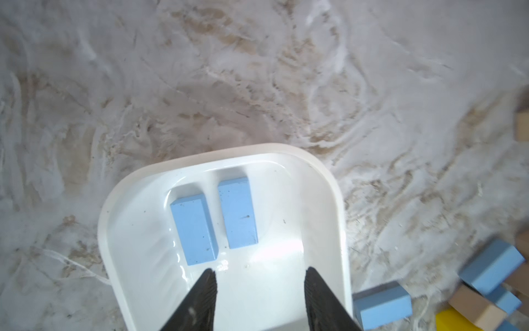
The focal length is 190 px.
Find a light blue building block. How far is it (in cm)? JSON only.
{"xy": [386, 306], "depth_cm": 21.1}
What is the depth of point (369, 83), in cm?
17.7
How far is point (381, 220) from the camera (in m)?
0.21
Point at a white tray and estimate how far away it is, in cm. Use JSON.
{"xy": [296, 195], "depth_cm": 18.9}
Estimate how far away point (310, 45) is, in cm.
16.6
